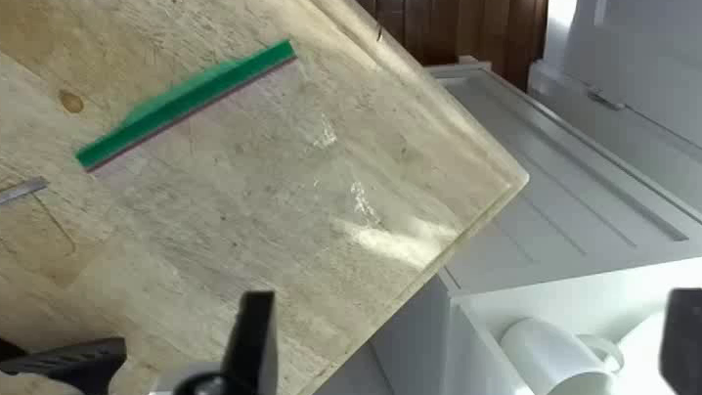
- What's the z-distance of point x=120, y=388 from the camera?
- ~58.8 cm
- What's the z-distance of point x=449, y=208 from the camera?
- ~59.2 cm
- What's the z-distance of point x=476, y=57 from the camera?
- ~158.0 cm
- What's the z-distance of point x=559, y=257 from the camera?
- ~80.6 cm
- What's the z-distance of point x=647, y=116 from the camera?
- ~116.4 cm
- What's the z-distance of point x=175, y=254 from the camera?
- ~54.8 cm
